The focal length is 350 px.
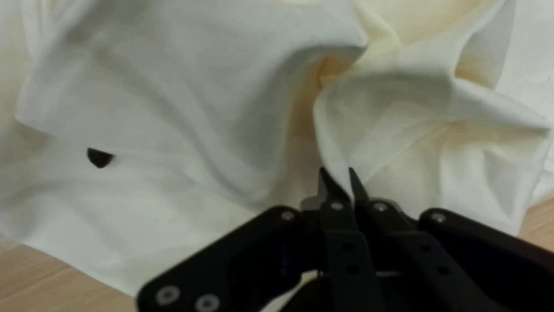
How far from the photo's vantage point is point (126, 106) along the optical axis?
0.178m

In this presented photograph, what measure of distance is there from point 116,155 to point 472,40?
20.3 centimetres

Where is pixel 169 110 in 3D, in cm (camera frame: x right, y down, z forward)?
(-5.5, -2.3, 17.8)

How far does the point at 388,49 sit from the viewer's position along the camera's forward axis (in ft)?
0.577

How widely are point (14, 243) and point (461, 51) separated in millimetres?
270

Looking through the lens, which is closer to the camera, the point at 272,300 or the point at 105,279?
the point at 272,300

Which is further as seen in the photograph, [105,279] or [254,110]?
[105,279]

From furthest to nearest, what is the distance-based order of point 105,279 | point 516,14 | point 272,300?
1. point 105,279
2. point 516,14
3. point 272,300

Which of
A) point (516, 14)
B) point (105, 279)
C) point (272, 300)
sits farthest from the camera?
point (105, 279)

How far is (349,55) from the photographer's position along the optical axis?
17.2 centimetres

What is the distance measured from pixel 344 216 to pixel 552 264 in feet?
0.195

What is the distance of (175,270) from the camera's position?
9.2 centimetres

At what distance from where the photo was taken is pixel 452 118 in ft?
0.596

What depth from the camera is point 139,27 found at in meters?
0.162

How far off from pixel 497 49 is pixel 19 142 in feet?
0.844

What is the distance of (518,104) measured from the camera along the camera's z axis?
0.578 feet

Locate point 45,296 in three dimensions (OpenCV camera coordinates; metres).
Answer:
(-0.145, 0.088, 0.217)

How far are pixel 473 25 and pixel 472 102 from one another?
0.040 meters

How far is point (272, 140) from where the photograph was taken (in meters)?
0.187

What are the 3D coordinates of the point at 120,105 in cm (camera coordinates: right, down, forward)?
(-8.0, -2.6, 17.7)

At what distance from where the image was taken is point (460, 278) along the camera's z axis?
0.275 feet

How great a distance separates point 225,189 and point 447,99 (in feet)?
0.420

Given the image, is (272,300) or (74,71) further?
(74,71)
